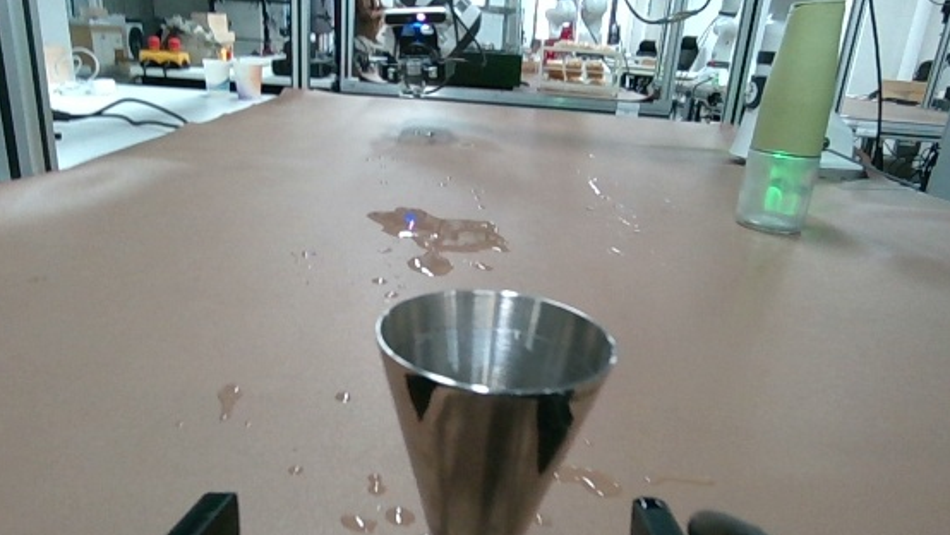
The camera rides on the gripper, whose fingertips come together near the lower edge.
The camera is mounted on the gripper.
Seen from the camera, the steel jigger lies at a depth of 5.8 inches.
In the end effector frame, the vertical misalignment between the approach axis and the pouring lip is 1.8 inches up.
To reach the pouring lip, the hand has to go right.
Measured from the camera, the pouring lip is 4.7 inches away.
